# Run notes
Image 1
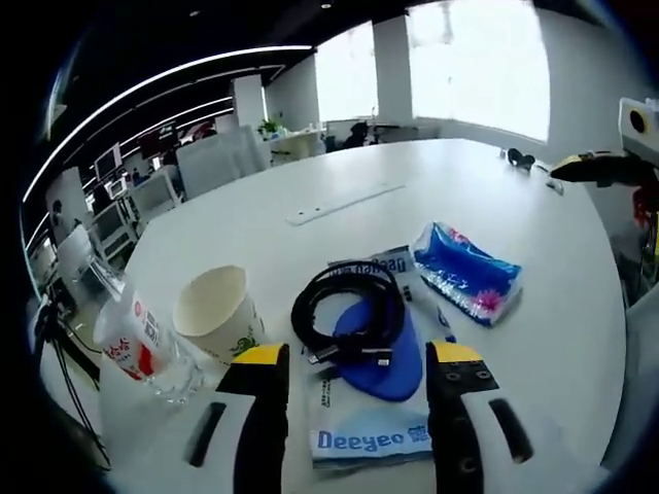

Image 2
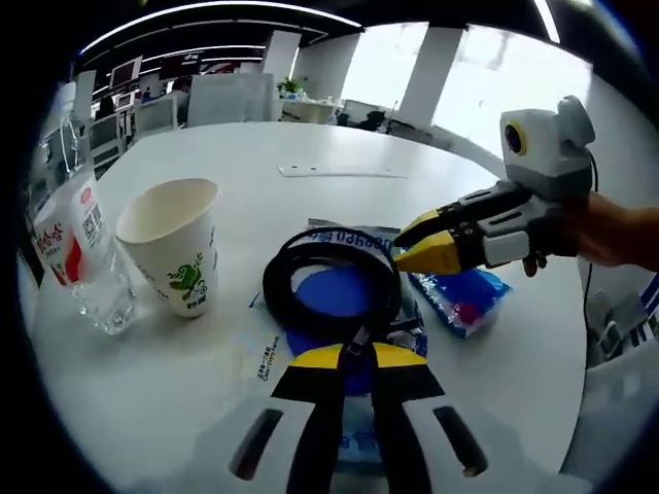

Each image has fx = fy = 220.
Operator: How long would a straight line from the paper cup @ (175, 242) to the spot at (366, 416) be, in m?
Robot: Roughly 0.144 meters.
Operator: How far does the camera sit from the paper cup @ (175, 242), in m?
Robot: Roughly 0.082 meters.
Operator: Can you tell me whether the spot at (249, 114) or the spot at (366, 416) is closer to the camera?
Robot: The spot at (366, 416).
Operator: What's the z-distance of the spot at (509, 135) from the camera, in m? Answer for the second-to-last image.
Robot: Roughly 1.540 meters.
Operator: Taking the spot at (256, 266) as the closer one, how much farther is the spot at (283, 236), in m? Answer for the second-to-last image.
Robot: Roughly 0.063 meters.
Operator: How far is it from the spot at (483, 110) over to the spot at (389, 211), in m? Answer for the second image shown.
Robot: Roughly 2.571 meters.
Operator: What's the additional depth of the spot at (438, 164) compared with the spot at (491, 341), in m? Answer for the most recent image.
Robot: Roughly 0.602 meters.
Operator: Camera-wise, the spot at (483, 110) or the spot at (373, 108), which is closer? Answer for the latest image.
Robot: The spot at (483, 110).
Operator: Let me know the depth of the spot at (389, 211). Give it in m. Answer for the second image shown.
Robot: Roughly 0.326 meters.
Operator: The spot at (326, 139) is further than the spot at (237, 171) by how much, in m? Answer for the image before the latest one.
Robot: Roughly 1.375 meters.
